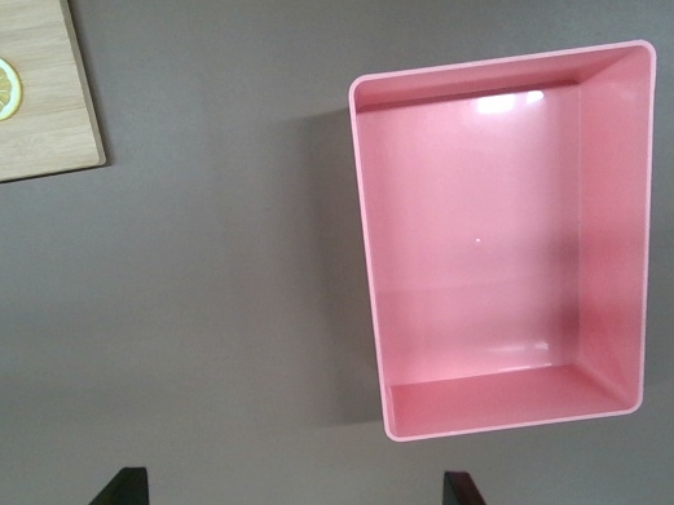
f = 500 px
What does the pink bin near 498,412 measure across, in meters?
0.258m.
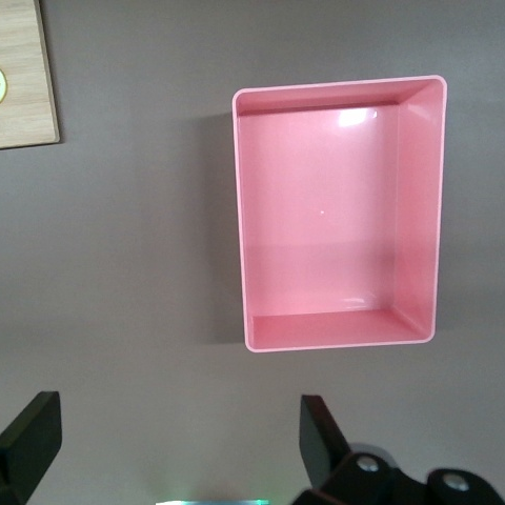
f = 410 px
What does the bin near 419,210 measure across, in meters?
0.259m.
